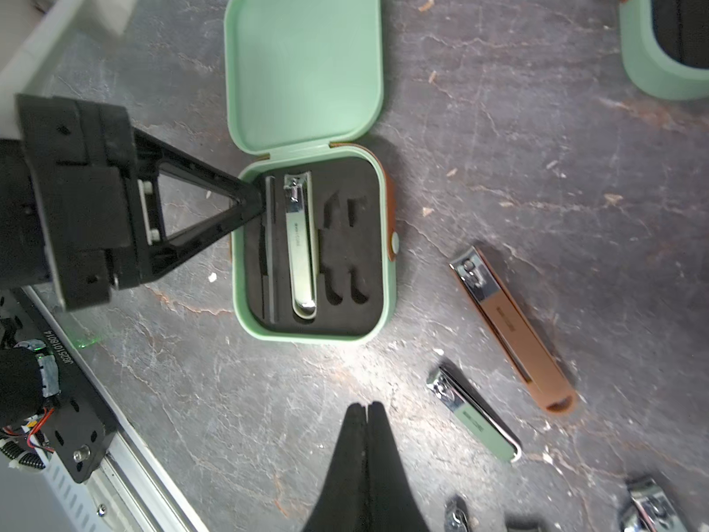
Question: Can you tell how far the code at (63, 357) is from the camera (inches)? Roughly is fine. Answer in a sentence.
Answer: From the viewpoint of this photo, the code at (63, 357) is 12 in away.

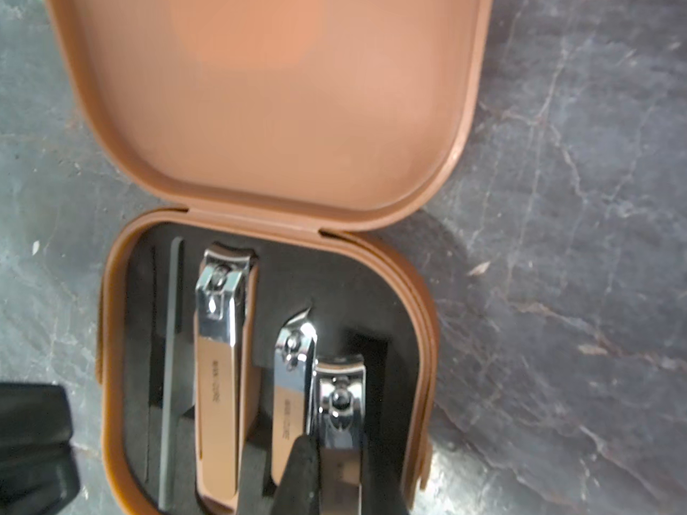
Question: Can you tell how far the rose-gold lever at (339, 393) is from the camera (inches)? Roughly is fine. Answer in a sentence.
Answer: From the viewpoint of this photo, the rose-gold lever at (339, 393) is 4 in away.

